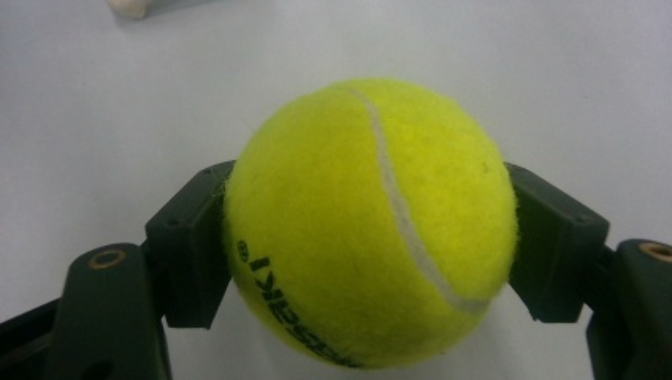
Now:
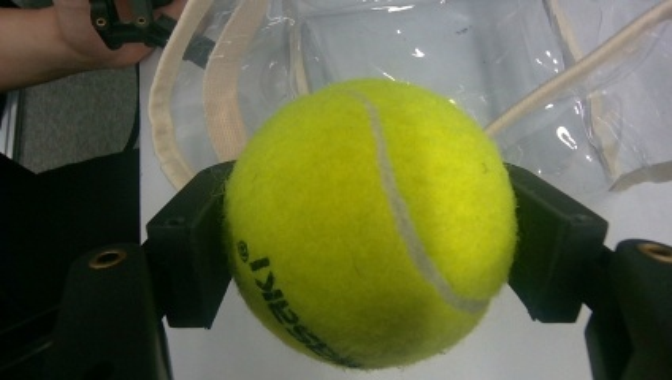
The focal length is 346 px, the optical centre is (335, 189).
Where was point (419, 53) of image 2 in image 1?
out of view
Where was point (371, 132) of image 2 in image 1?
moved
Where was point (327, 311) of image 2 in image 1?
moved
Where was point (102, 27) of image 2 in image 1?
moved
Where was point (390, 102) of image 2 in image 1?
moved
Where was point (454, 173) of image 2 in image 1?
moved
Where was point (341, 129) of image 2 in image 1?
moved
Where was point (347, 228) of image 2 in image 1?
moved
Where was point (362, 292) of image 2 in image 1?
moved
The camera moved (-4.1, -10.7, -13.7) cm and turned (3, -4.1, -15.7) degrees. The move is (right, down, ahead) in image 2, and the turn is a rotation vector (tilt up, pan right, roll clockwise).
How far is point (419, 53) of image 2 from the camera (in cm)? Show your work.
Match in image 1: out of view, so can't triangulate
Depth ≈ 31.4 cm
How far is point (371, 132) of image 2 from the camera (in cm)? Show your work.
Match in image 1: it moved, so can't triangulate
Depth ≈ 6.8 cm
